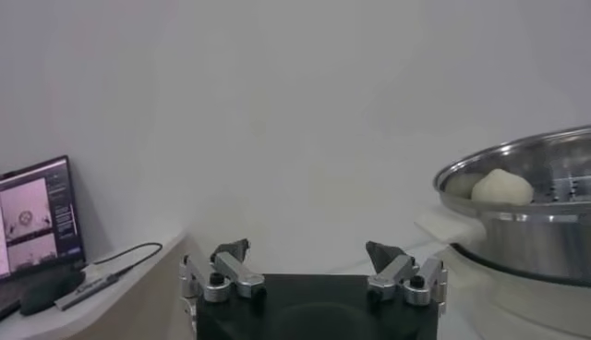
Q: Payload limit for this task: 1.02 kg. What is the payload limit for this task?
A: 1.02 kg
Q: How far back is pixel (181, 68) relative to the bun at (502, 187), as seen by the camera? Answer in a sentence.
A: Pixel (181, 68) sits 0.248 metres further back.
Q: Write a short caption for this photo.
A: Robot gripper beside a steamer and laptop
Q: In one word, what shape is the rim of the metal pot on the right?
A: Round
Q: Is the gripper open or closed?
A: Open
